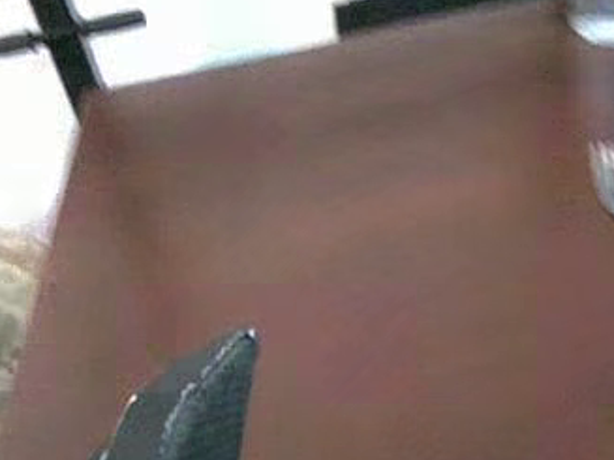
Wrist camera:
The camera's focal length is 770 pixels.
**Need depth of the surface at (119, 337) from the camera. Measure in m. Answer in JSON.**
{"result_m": 0.352}

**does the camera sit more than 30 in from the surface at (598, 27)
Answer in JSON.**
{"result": false}

